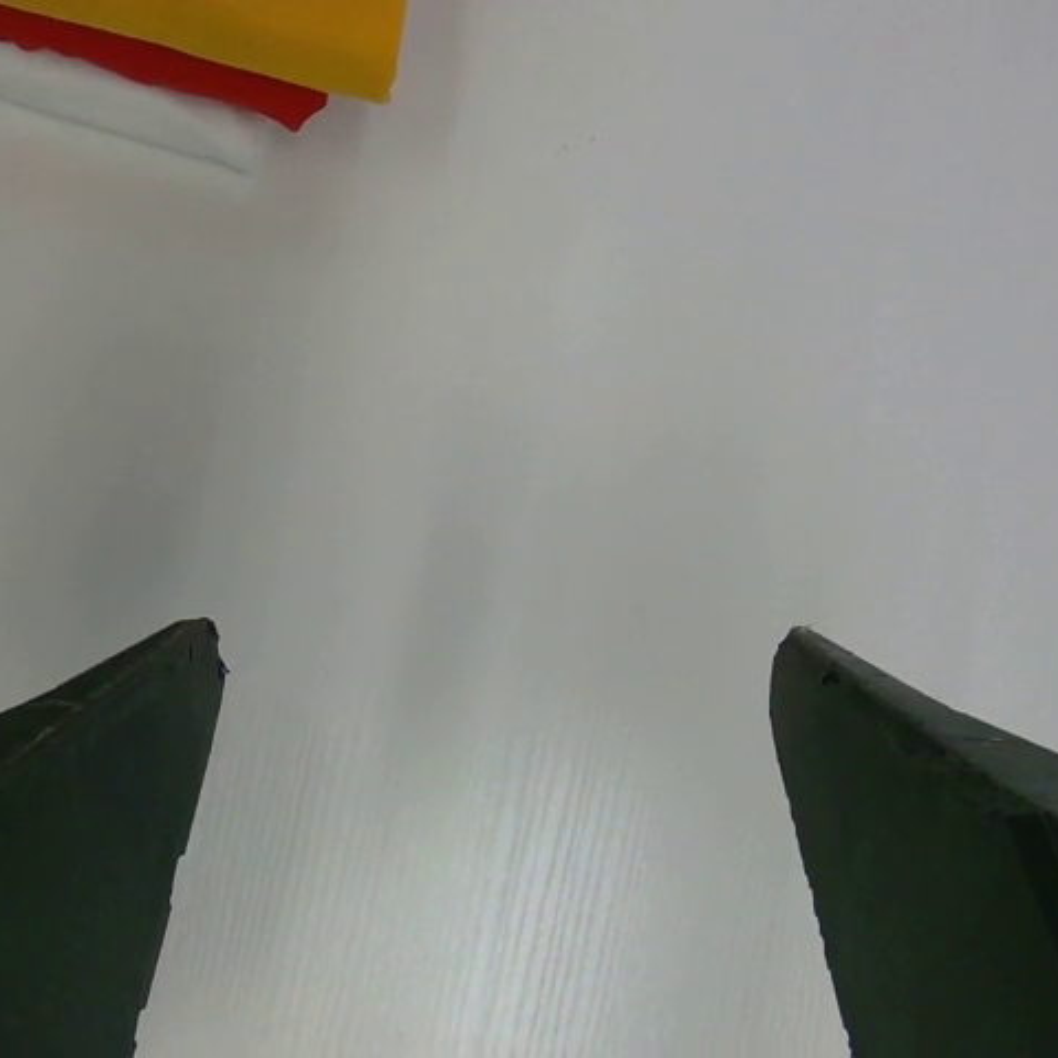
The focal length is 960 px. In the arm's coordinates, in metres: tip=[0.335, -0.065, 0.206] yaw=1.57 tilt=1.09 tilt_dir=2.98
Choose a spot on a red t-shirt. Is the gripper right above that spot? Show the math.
Red t-shirt: at (197, 76)
Going straight down, the gripper lands at: (317, 688)
Gap right in the image ≈ -0.053 m
Gap up in the image ≈ 0.188 m
Image right, in the arm's axes = (cos(yaw), sin(yaw)) = (cos(1.57), sin(1.57)) = (0.001, 1.000)
Image up, in the arm's axes = (-sin(yaw), cos(yaw)) = (-1.000, 0.001)
Move = gap right × image right + gap up × image up = -0.053 × (0.001, 1.000) + 0.188 × (-1.000, 0.001) = (-0.188, -0.053) m
Goal = tip + move = (0.335, -0.065) + (-0.188, -0.053) = (0.147, -0.118) m
Length of the move = √((-0.188)² + (-0.053)²) = 0.195 m
Lined up (within 0.02 m)? 0.195 ≥ 0.02, so no
